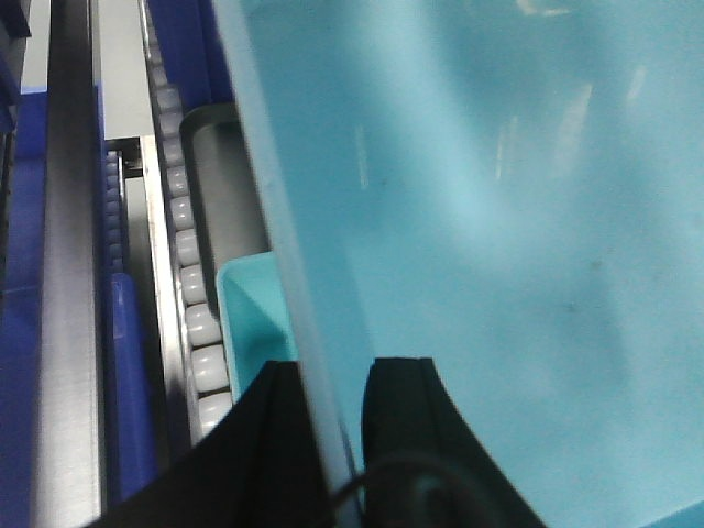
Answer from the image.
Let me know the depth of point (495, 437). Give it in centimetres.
Close to 18.1 centimetres.
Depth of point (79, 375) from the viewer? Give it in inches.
Roughly 13.2 inches from the viewpoint.
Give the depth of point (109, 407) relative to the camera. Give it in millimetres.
Close to 338 millimetres.
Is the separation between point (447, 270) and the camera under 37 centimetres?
Yep
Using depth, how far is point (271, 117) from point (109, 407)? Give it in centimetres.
~23.5 centimetres
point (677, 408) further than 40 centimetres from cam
Nope
